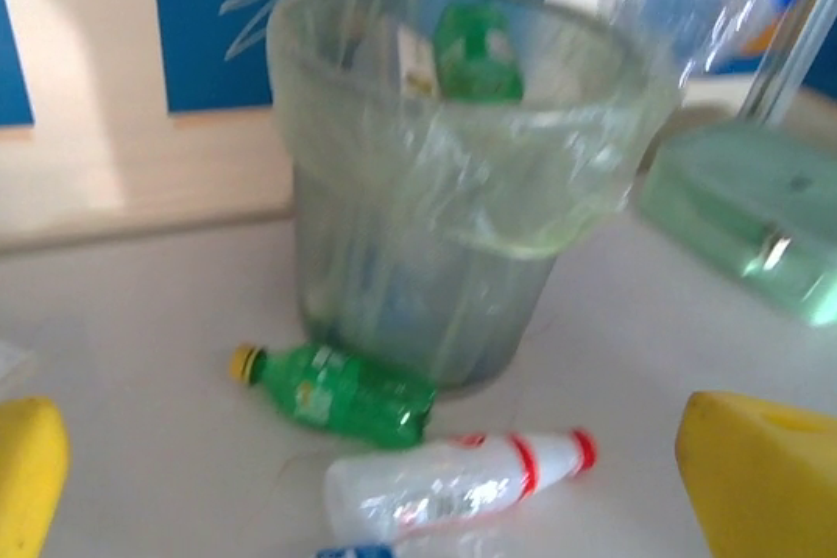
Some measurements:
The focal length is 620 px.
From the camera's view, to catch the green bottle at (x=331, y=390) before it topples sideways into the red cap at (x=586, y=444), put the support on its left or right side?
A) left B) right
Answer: B) right
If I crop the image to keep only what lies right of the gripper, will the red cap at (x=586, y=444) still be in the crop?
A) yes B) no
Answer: A) yes
